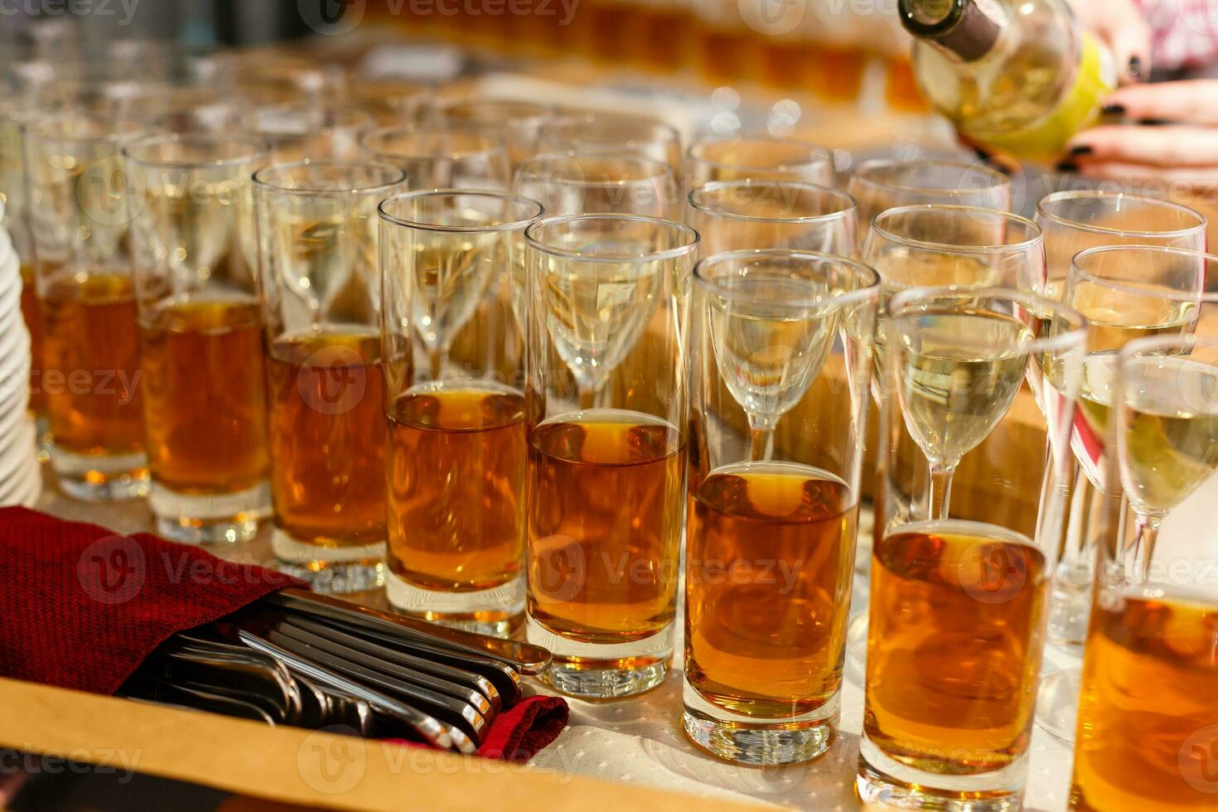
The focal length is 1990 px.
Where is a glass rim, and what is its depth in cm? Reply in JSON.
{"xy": [999, 292], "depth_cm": 57.7}
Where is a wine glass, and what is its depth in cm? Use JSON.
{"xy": [1117, 321], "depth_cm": 65.1}
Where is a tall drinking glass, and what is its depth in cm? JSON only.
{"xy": [774, 498], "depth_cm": 61.6}
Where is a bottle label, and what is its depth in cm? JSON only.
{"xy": [1065, 109], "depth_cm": 84.5}
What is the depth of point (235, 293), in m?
0.784
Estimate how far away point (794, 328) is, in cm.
59.5
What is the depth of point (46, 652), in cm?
64.3
